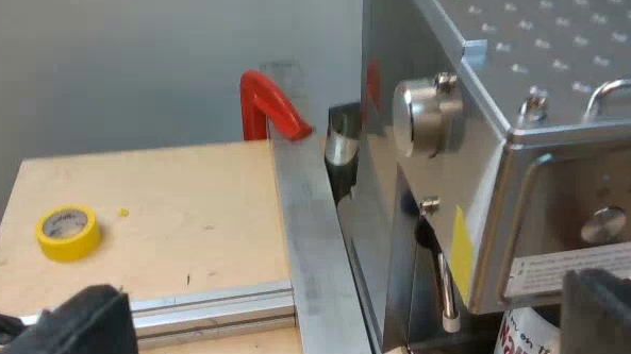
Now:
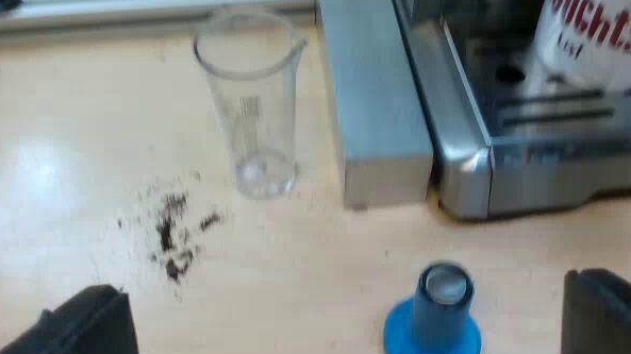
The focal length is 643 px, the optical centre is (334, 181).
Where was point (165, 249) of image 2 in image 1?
out of view
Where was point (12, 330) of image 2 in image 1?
out of view
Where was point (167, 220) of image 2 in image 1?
out of view
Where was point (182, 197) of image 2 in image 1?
out of view
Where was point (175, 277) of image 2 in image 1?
out of view
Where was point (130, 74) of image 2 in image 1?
out of view
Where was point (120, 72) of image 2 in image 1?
out of view
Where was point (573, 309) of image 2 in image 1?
on the gripper
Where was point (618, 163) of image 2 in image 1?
out of view
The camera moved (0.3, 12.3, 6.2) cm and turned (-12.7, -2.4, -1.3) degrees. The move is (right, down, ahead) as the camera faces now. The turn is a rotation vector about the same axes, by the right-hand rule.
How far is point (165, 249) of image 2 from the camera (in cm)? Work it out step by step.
In image 1: out of view, so can't triangulate
Depth by eye ≈ 37.8 cm
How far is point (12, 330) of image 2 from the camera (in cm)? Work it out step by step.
In image 1: out of view, so can't triangulate
Depth by eye ≈ 34.6 cm
